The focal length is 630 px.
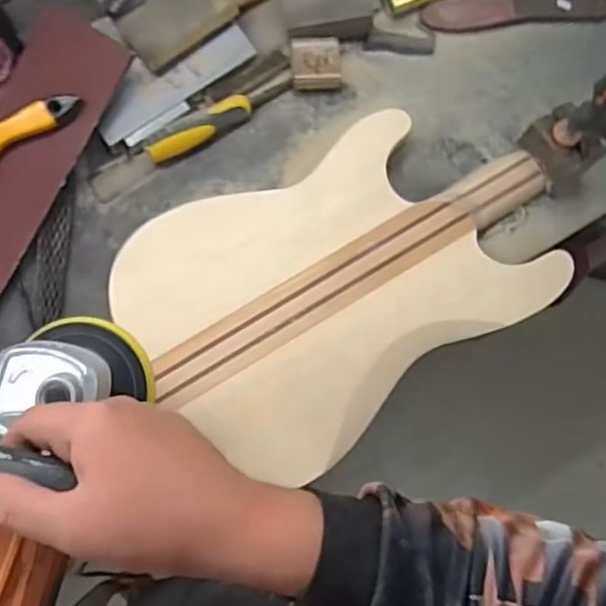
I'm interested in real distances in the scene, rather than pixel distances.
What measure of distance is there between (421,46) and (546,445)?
1043 mm

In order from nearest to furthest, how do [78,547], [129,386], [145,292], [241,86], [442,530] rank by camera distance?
[78,547] < [442,530] < [129,386] < [145,292] < [241,86]

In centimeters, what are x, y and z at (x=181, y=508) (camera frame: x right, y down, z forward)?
(-6.1, 10.2, 31.1)

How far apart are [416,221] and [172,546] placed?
46.8 centimetres

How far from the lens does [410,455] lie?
1.445 metres

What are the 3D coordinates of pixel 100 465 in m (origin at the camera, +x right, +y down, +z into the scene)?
(-0.102, 0.081, 0.313)

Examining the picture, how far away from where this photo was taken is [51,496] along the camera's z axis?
30.1 cm

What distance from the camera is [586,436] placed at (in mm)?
1479

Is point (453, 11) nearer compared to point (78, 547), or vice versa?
point (78, 547)

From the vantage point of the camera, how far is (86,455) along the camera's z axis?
316 mm

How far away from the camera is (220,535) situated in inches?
12.16

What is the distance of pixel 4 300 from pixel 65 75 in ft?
0.820

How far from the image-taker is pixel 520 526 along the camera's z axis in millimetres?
355

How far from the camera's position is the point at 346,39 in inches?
29.52

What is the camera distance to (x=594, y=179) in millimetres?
746

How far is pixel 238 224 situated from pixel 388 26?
0.316 meters

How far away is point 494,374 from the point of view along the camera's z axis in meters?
1.493

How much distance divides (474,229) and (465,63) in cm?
21.3

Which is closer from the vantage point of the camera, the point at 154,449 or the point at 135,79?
the point at 154,449

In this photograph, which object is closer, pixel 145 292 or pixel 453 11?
pixel 145 292

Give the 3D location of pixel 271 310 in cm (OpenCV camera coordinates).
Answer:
(-3.4, 0.9, 67.3)

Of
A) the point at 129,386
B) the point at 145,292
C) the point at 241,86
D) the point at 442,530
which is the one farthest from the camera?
the point at 241,86

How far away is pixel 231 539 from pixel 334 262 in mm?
409
